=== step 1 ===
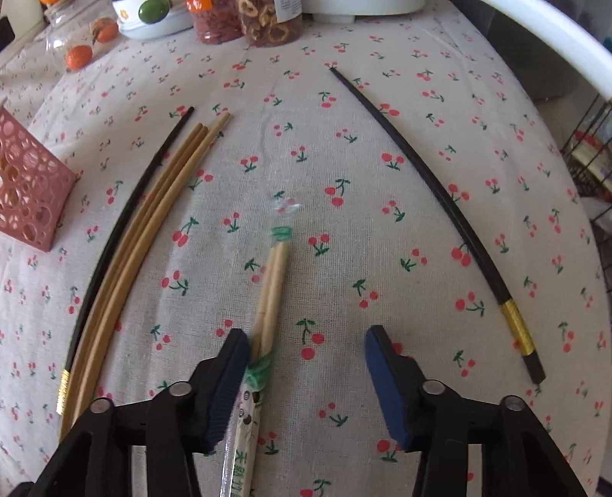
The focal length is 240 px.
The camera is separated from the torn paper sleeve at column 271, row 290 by 131 mm.
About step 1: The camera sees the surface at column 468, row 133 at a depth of 160 mm.
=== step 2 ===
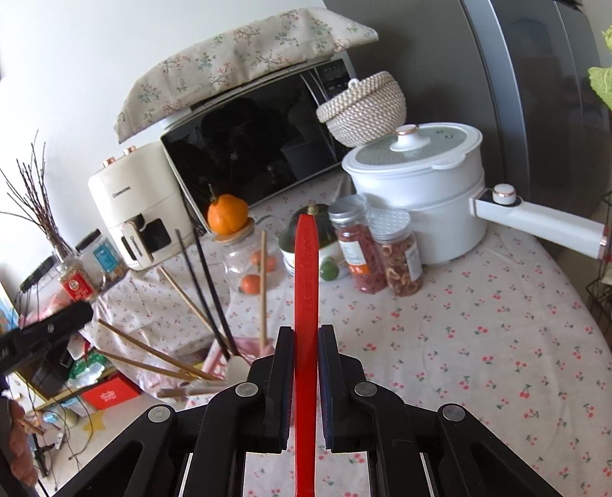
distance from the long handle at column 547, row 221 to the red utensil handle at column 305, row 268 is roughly 334 mm
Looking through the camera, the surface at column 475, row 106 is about 475 mm away.
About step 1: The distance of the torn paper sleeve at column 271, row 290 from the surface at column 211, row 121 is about 126 mm.
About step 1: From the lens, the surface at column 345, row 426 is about 109 mm away.
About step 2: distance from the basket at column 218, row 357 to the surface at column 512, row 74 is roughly 671 mm
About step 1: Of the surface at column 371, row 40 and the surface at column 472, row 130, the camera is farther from the surface at column 371, row 40.
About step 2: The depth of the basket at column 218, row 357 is 311 mm.
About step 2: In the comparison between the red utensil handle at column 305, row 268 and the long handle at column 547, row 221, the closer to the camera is the red utensil handle.
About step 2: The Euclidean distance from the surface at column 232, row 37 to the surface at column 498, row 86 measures 547 mm.
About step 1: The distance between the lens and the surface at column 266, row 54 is 195 mm.
